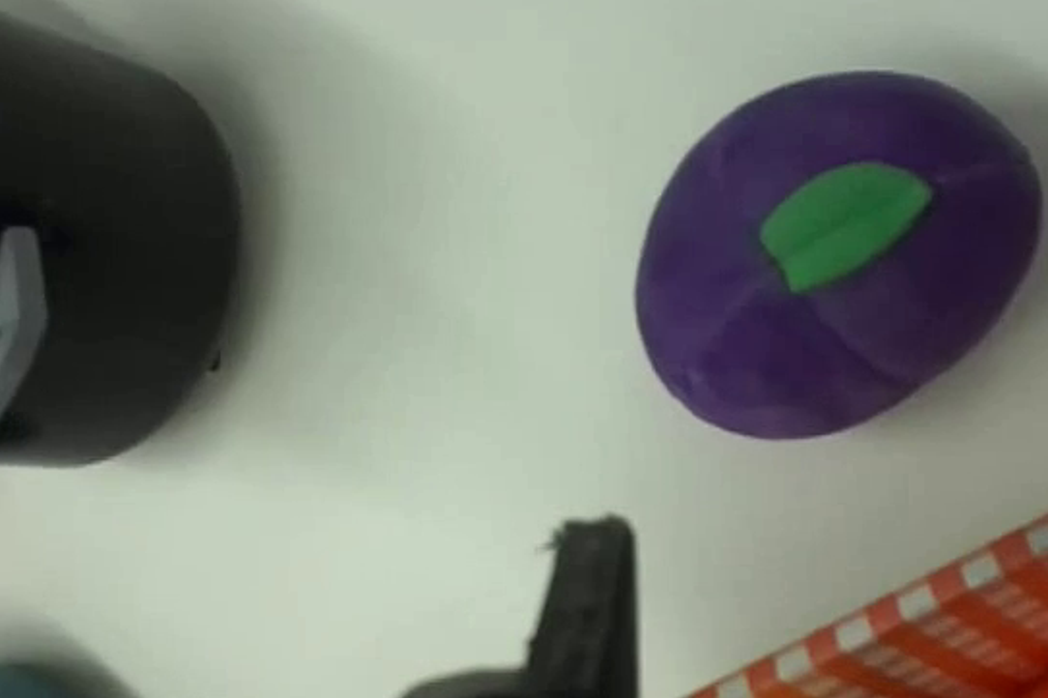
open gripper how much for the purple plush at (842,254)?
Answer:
Approximately 7.9 cm
